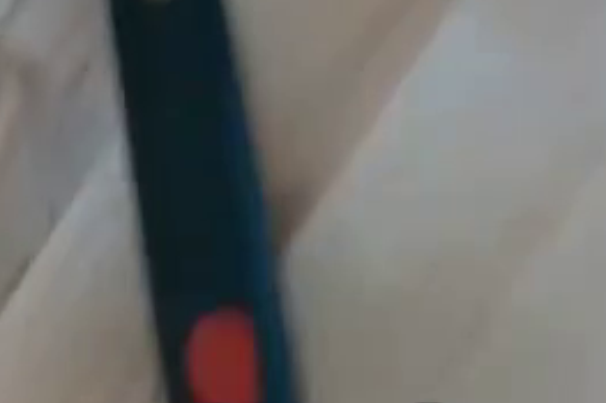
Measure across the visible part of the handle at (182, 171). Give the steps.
Real span ~ 2.3 cm
Opposite edges: (136, 179), (254, 159)
Apparent span = sqrt((254 - 136)**2 + (179 - 159)**2) = 120 px
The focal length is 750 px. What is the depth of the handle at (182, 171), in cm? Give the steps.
Depth = focal length * real span / apparent span = 750 * 2.3 / 120 = 14.4 cm
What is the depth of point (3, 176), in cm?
15.8
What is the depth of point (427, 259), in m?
0.158
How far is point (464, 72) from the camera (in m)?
0.156
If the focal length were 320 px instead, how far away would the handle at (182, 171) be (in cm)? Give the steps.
Depth = focal length * real span / apparent span = 320 * 2.3 / 120 = 6.1 cm
